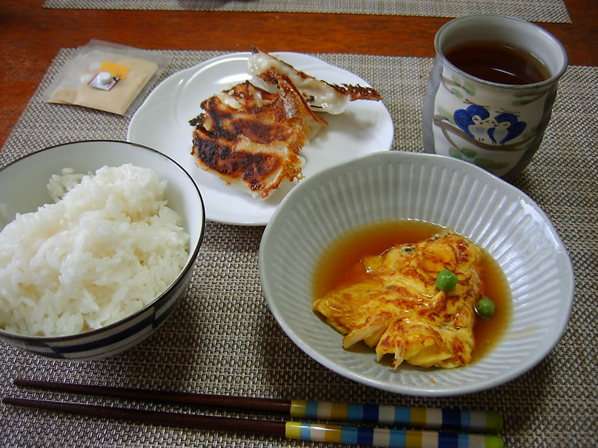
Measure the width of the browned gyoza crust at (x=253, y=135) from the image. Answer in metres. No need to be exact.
Probably around 0.08 m.
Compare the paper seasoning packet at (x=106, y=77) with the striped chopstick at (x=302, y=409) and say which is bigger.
That would be the striped chopstick.
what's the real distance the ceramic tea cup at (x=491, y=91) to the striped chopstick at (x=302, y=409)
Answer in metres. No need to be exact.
That's roughly 0.18 m.
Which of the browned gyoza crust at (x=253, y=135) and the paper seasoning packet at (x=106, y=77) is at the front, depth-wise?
Looks like the browned gyoza crust.
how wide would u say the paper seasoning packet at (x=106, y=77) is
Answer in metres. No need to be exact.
Looks like 0.05 m.
